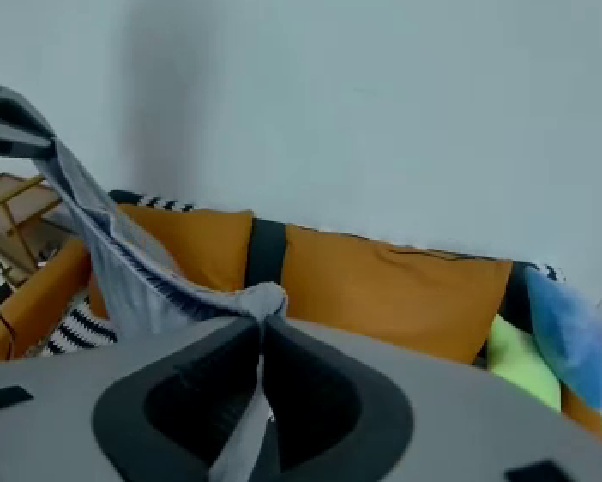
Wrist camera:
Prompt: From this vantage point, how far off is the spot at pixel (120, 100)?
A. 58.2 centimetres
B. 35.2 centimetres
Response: A

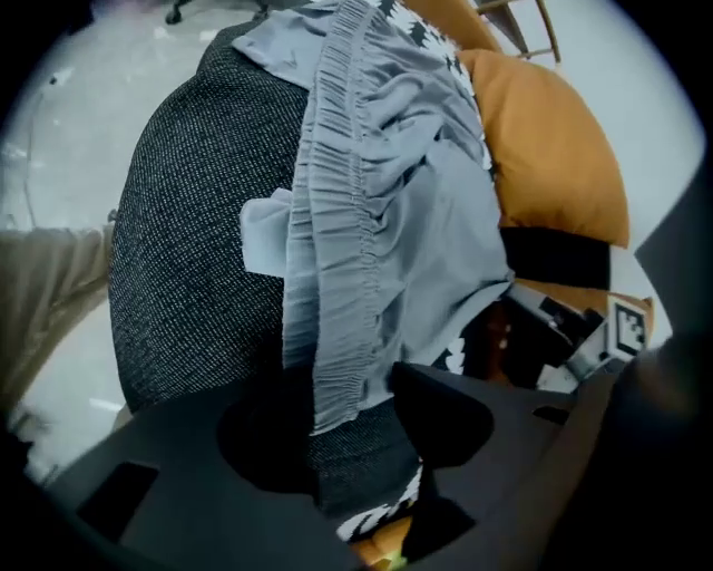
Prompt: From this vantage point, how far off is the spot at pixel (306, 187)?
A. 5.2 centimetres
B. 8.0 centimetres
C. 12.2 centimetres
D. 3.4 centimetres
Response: B

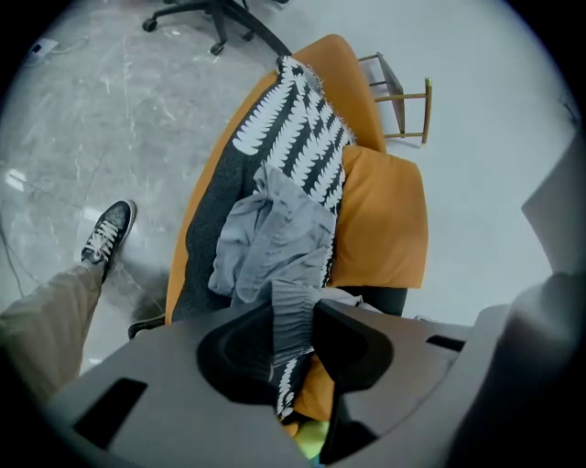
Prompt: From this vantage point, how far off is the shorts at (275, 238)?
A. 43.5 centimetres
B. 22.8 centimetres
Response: B

